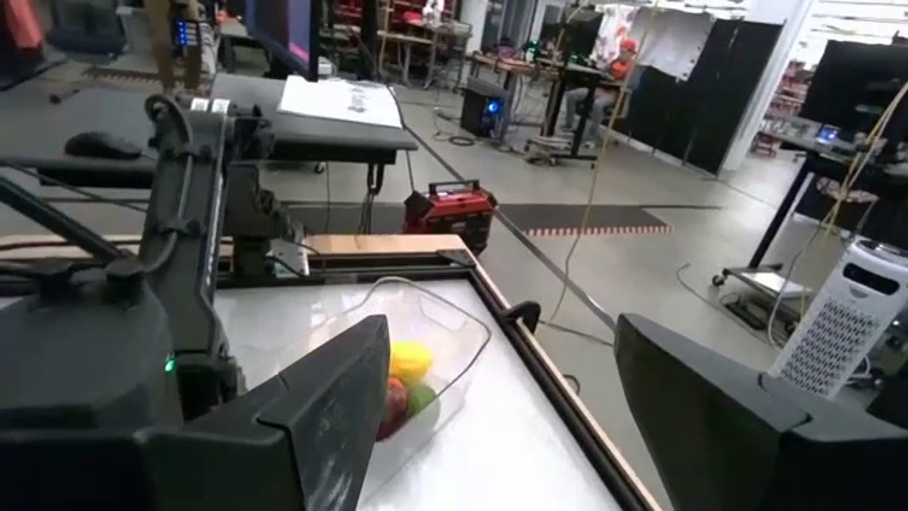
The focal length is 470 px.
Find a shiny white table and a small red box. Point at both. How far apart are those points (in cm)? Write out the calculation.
Shiny white table: at (527, 447), depth ~ 54.0 cm
Small red box: at (451, 213), depth ~ 276.3 cm
Gap in the image plane ~ 50.5 cm
Depth gap = 276.3 - 54.0 = 222.3 cm
Total distance = sqrt(gap in the image plane**2 + depth gap**2) = sqrt(50.5**2 + 222.3**2) = 228.0 cm
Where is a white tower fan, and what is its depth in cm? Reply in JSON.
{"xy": [840, 324], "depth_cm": 137.5}
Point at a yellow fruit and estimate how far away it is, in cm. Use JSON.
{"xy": [407, 361], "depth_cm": 55.8}
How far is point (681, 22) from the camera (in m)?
5.288
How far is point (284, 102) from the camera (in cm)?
112.7
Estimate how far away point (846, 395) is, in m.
2.197
